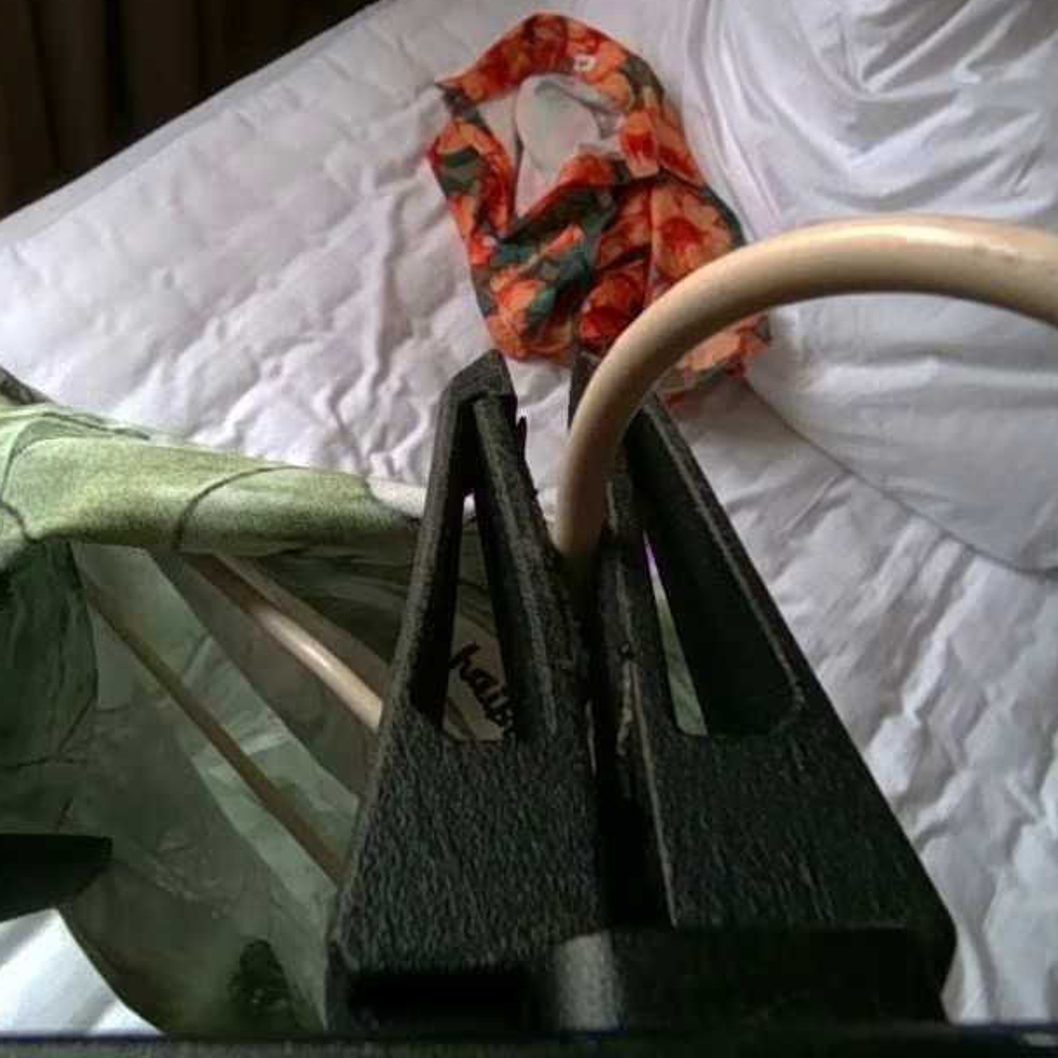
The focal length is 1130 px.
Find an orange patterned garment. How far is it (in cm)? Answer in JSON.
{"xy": [591, 207], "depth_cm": 96.6}
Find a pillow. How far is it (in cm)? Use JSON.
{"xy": [1018, 155], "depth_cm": 84.9}
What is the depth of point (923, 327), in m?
0.897
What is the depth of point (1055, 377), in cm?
86.8
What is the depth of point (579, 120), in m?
1.052
